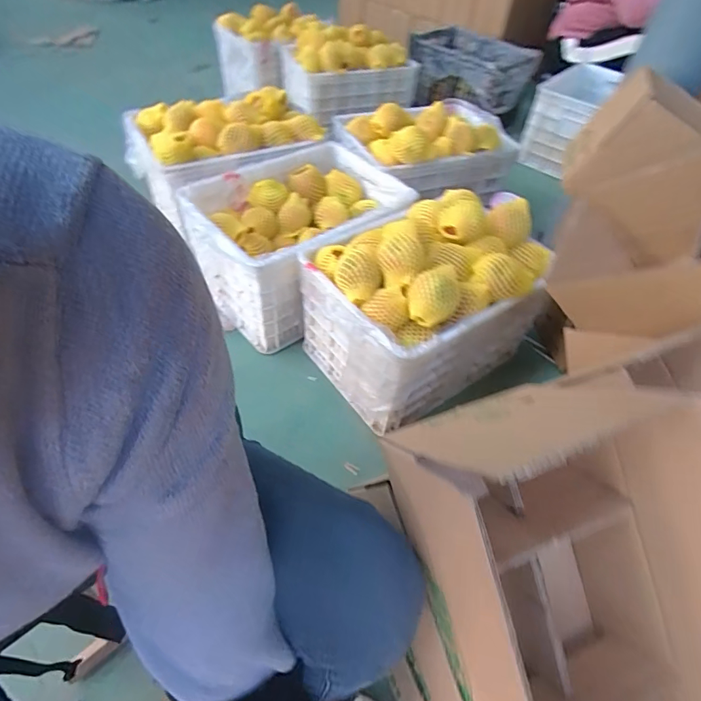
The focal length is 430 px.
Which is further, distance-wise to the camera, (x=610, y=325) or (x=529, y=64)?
(x=529, y=64)

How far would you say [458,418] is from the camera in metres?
0.422

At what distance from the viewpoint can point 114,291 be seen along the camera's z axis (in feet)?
0.489

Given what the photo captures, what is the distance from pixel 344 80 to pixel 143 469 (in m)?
1.747

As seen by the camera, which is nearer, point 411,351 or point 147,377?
point 147,377

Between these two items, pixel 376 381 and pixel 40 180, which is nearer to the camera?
pixel 40 180

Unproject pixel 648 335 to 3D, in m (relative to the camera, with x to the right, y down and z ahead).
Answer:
(0.386, -0.019, 0.554)

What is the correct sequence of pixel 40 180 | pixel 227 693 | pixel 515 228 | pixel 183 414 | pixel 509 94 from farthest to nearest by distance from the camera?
pixel 509 94, pixel 515 228, pixel 227 693, pixel 183 414, pixel 40 180

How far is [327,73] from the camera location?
5.156 feet

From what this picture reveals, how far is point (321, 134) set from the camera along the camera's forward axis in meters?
1.225

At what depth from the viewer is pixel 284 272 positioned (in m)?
0.880

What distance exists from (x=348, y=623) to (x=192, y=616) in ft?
0.389

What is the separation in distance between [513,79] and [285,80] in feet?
3.461

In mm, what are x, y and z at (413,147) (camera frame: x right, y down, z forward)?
(170, -546, 1155)

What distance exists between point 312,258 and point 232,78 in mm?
1535

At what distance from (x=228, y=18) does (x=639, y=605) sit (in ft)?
7.585

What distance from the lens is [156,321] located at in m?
0.159

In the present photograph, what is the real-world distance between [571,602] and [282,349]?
773 millimetres

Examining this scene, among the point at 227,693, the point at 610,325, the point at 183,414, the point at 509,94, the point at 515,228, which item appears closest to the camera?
the point at 183,414

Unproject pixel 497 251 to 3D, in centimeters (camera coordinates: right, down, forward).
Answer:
(30.0, -20.1, 87.4)

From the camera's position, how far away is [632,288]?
0.505m

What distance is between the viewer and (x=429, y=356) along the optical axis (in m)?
0.770

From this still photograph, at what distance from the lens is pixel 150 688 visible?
2.073 feet
